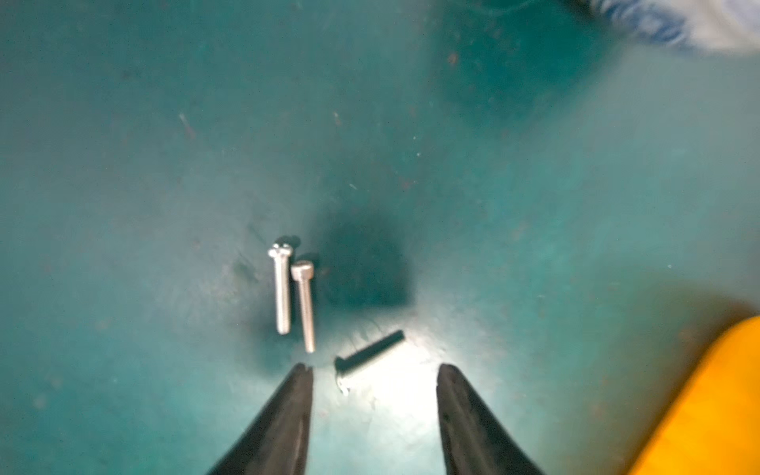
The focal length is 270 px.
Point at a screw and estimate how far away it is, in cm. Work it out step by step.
Position in the image: (302, 271)
Endpoints: (302, 260), (303, 334)
Apparent span = sqrt((303 - 302)^2 + (334 - 260)^2) = 74 px
True span ≈ 2.9 cm
Depth = focal length * true span / apparent span = 270 * 2.9 / 74 = 10.6 cm
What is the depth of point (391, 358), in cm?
11.6
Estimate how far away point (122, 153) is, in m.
0.091
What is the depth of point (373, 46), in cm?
9.8
